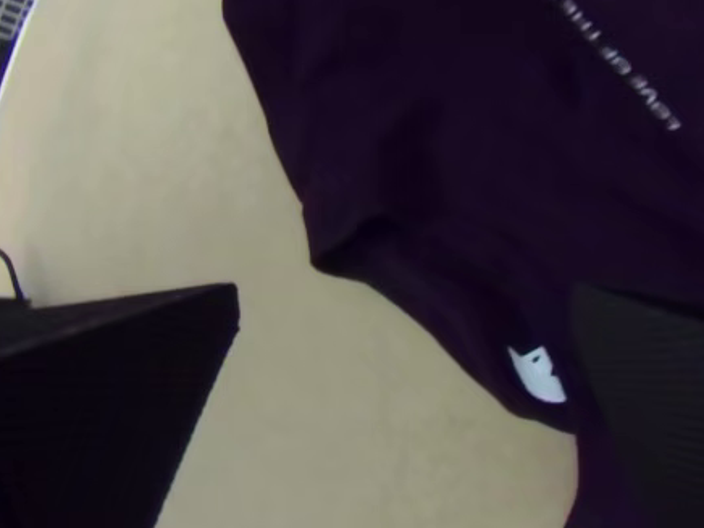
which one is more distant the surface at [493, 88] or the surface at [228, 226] the surface at [228, 226]
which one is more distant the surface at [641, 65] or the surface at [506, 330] the surface at [506, 330]
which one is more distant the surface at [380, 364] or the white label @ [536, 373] the surface at [380, 364]
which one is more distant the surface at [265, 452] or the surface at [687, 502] the surface at [265, 452]
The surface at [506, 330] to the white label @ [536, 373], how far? around 22mm
